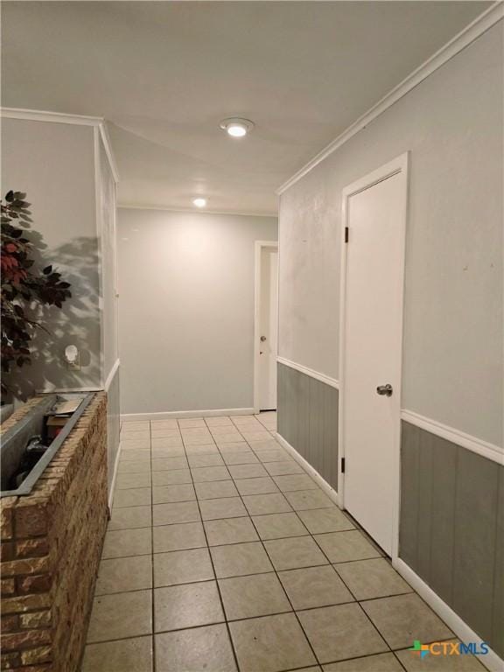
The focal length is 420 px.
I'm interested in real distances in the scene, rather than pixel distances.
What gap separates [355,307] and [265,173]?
5.36 ft

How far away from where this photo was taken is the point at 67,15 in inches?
64.6

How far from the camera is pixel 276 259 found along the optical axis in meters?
5.43

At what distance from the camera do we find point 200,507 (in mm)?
2938

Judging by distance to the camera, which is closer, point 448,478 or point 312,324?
point 448,478

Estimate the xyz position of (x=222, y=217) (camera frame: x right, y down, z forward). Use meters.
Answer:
(-0.36, -1.44, 5.15)

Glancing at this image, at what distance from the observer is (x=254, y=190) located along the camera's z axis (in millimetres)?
4180

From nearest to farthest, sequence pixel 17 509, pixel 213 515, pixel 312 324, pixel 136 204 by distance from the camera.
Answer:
pixel 17 509, pixel 213 515, pixel 312 324, pixel 136 204

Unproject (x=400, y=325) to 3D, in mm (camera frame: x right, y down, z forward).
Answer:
(759, -56, 2172)

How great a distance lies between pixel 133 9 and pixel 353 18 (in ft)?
2.76

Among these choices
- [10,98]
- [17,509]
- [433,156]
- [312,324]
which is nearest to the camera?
[17,509]

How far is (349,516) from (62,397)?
1974mm

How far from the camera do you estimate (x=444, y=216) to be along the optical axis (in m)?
1.87

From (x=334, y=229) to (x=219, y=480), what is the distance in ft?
6.92

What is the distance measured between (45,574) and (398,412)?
170 cm

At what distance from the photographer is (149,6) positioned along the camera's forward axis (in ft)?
5.19

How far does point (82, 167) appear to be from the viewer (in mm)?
2537

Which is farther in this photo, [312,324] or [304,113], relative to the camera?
[312,324]

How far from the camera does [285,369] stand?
405 centimetres

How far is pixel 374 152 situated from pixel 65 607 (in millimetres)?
2584

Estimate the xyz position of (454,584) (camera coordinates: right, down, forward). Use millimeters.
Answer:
(872, 1072, 1828)

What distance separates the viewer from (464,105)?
1.75 meters

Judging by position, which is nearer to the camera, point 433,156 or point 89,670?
point 89,670
